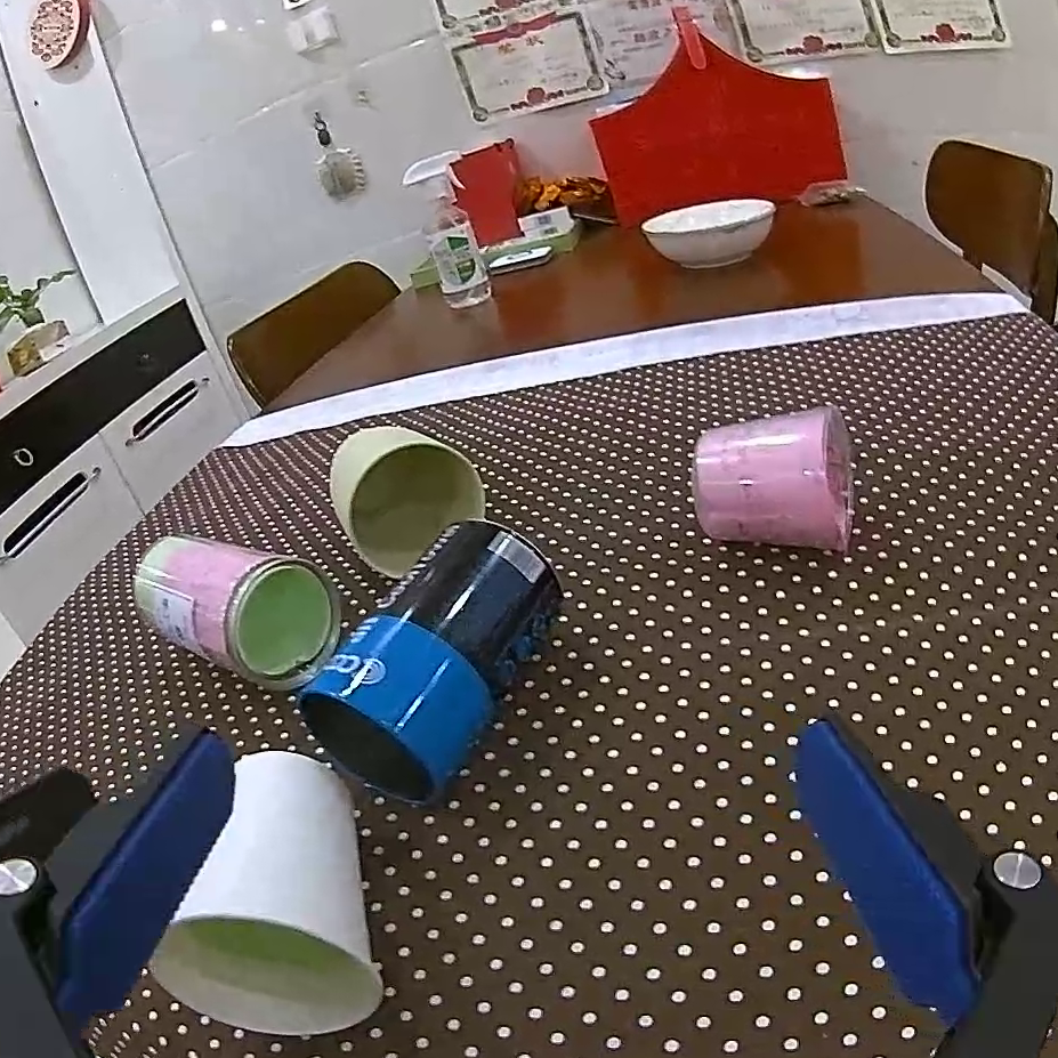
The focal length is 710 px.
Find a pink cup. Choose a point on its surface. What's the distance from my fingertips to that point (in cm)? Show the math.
Where the fingertips would meet: pixel (520, 724), depth ≈ 12.9 cm
Pink cup: pixel (774, 493), depth ≈ 29.9 cm
Ahead = object depth - fingertip depth = 29.9 - 12.9 = 17.0 cm
Right of the fingertips ≈ 11.4 cm
Down from the fingertips ≈ -5.3 cm
Total distance = √(ahead² + right² + down²) = √(17.0² + 11.4² + (-5.3)²) = 21.1 cm
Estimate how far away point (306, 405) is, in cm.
76.2
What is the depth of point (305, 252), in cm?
150.2
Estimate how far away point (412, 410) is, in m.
0.643
